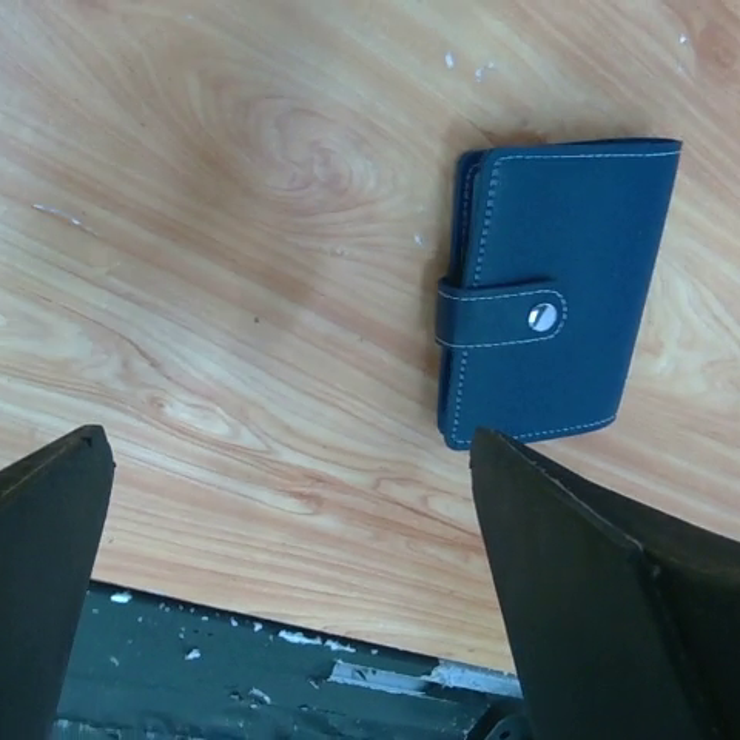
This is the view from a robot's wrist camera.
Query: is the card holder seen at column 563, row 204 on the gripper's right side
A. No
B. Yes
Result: B.
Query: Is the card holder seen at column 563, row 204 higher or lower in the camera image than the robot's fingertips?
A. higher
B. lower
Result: A.
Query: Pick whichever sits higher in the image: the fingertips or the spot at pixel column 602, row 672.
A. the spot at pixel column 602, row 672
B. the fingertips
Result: B.
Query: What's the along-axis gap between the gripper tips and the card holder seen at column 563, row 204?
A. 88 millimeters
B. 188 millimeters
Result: A.
